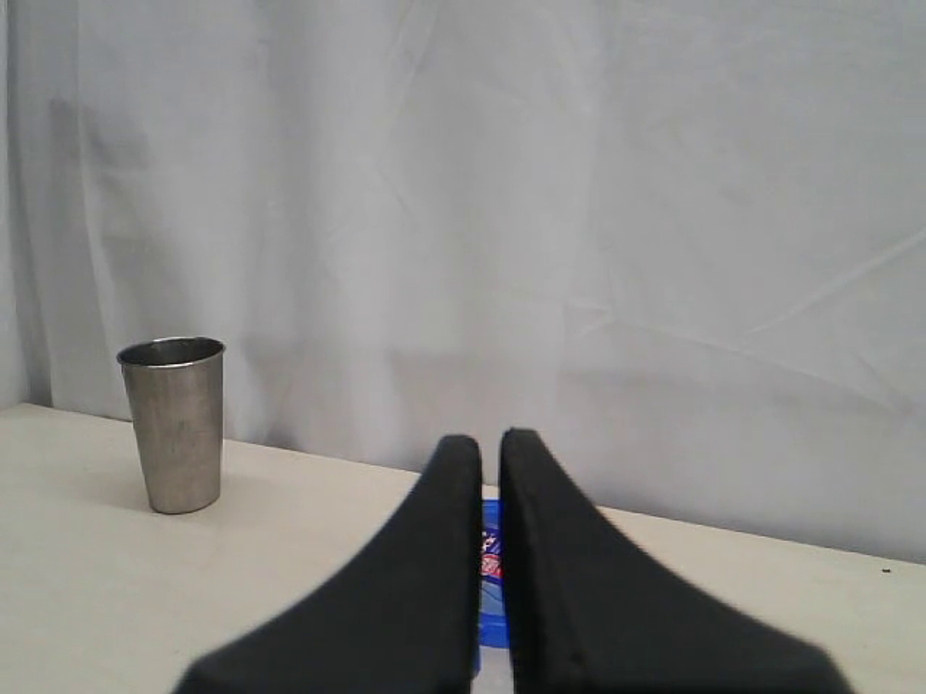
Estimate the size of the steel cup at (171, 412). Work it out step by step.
Physical size ≈ 16.7 cm
Endpoints: (171, 339), (171, 513)
Size in pixels = 513 − 339 = 174 px
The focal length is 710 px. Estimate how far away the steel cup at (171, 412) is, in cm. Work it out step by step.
Depth = focal length × physical size / size in pixels = 710 × 16.7 / 174 = 68.1 cm
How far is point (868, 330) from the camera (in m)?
0.593
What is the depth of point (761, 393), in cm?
63.6
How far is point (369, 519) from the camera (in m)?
0.669
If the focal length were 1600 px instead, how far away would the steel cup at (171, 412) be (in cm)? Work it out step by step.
Depth = focal length × physical size / size in pixels = 1600 × 16.7 / 174 = 153.6 cm
